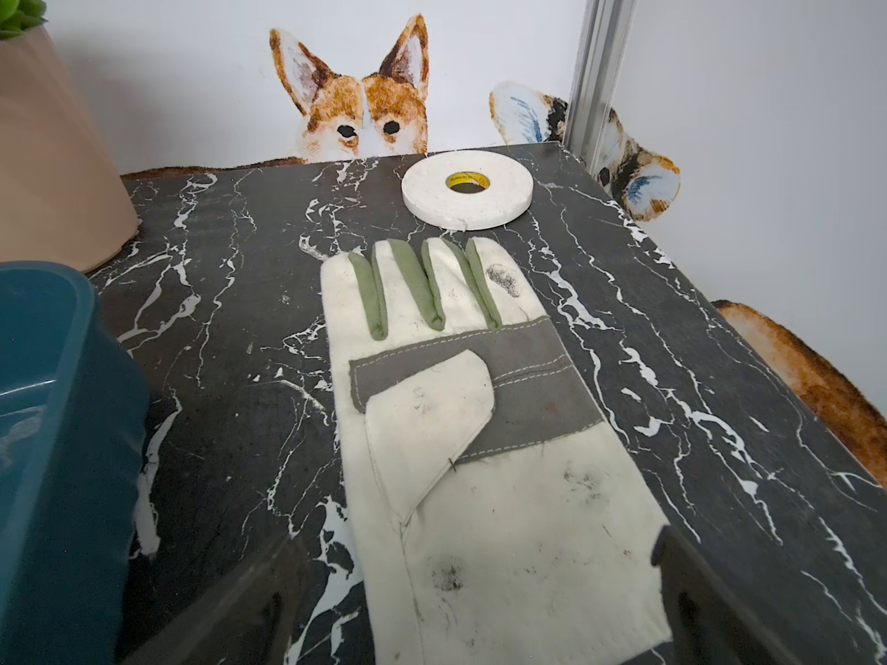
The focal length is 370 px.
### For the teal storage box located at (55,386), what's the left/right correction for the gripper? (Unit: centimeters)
I'd say 14.8 cm to the left.

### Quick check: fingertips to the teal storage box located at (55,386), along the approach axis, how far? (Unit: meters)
Around 0.044 m to go.

